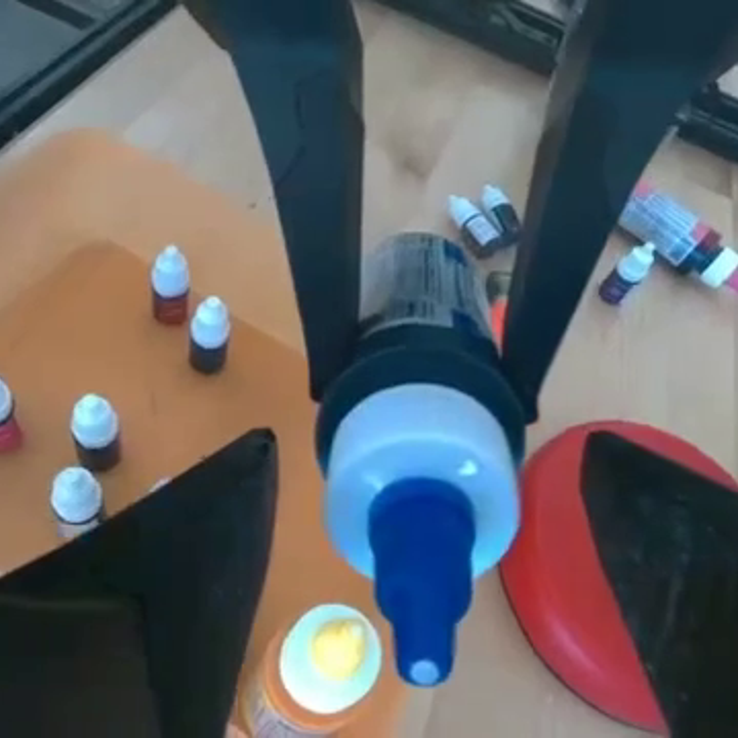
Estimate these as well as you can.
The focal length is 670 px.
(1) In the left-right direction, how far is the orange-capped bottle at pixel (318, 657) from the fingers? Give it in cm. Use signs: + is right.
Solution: -2.4
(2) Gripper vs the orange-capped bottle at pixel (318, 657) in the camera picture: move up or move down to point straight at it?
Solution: down
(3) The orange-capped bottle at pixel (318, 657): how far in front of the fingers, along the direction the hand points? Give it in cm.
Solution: 4.5
